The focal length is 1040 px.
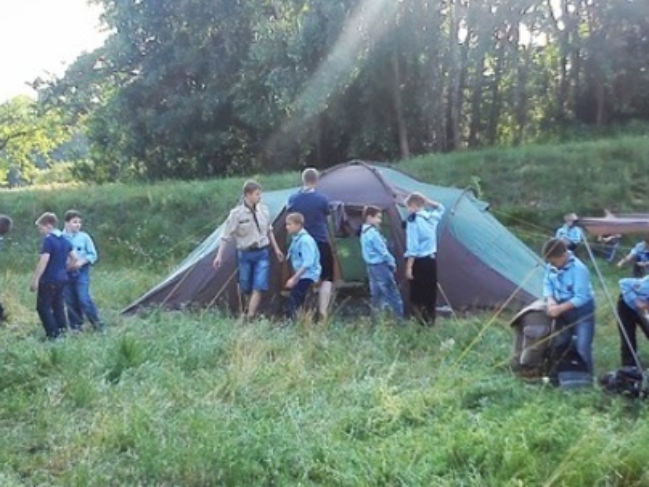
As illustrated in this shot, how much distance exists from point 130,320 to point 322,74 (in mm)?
11839

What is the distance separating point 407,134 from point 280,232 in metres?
12.7

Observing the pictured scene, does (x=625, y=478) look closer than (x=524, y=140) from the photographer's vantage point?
Yes

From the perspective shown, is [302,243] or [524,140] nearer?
[302,243]

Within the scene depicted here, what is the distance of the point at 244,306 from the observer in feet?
37.0

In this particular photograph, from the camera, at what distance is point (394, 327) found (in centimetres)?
977

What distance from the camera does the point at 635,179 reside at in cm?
1866

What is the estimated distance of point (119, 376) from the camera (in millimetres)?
8039

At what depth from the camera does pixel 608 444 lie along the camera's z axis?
5787 mm

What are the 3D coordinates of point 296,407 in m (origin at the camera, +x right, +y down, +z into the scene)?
(-0.19, 1.09, 6.89)

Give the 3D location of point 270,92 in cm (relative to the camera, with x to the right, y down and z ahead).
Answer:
(-118, -333, 2298)

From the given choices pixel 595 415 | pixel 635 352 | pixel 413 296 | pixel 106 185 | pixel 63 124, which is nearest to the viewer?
pixel 595 415

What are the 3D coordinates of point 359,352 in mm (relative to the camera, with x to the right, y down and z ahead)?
(285, 897, 8512)

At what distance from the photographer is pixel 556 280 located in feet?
26.6

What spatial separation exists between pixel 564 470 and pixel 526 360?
262 cm

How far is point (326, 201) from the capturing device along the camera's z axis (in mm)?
10708

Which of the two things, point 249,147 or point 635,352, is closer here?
point 635,352

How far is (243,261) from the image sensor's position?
10685 millimetres

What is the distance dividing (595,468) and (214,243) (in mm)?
7084

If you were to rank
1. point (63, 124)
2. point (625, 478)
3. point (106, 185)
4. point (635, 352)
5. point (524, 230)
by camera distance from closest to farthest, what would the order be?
point (625, 478)
point (635, 352)
point (524, 230)
point (106, 185)
point (63, 124)

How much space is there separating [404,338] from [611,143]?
39.3 feet

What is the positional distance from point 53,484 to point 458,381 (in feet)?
10.1

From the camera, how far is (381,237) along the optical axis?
1051cm
